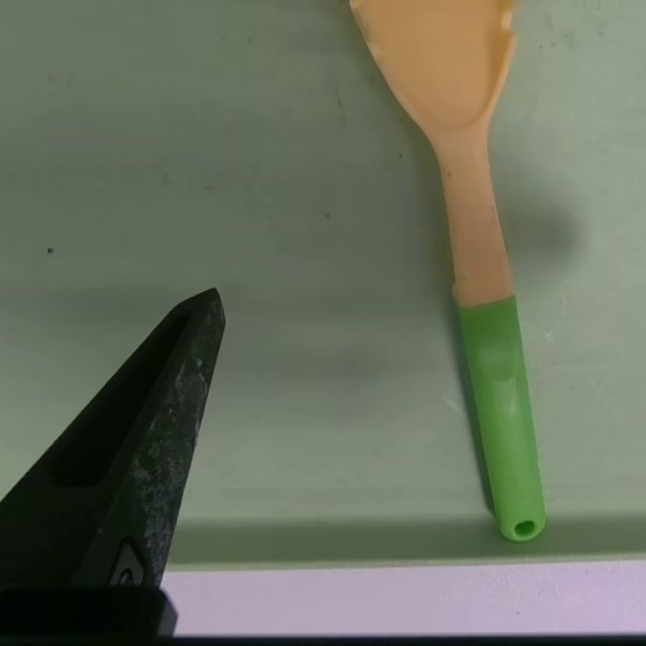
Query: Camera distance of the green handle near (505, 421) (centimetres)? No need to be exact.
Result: 15
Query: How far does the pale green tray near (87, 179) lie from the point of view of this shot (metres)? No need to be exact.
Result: 0.13
